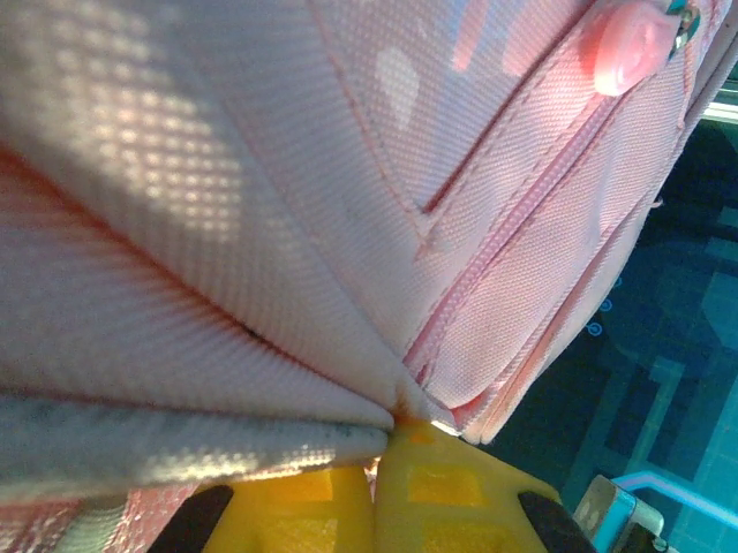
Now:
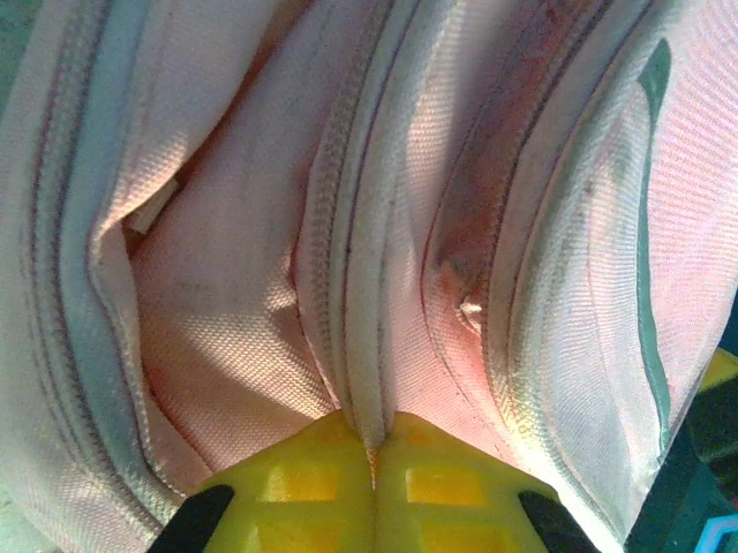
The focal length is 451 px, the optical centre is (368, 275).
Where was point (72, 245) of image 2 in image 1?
out of view
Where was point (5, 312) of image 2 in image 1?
out of view
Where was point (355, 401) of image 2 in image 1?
moved
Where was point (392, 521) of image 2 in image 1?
on the gripper
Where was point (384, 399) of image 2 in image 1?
moved
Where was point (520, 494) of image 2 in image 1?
on the gripper
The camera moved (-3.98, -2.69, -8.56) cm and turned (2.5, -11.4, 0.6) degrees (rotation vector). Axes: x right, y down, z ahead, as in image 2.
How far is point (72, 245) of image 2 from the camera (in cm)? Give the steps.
In image 1: out of view, so can't triangulate
Depth by eye ≈ 7.1 cm
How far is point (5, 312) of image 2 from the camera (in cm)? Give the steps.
In image 1: out of view, so can't triangulate
Depth by eye ≈ 7.3 cm
